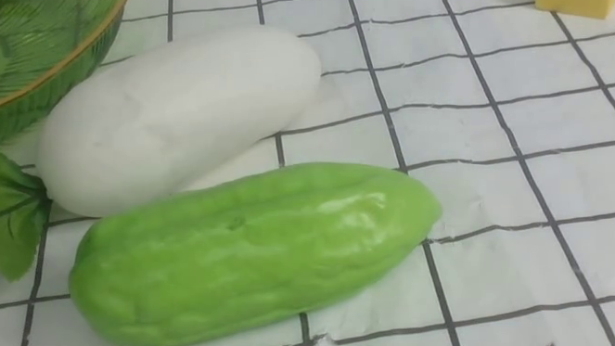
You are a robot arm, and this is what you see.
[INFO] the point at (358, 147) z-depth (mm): 358
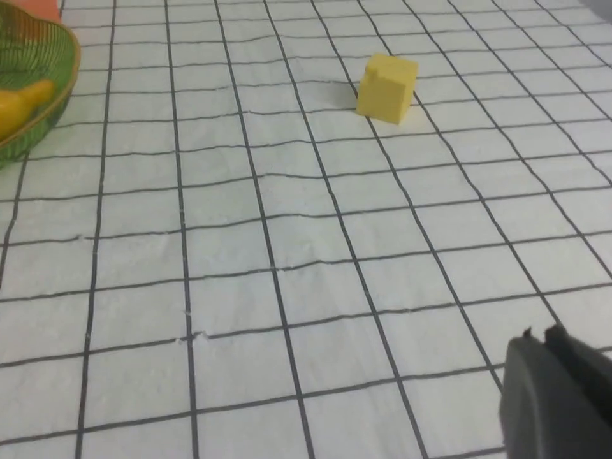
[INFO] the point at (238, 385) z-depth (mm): 271
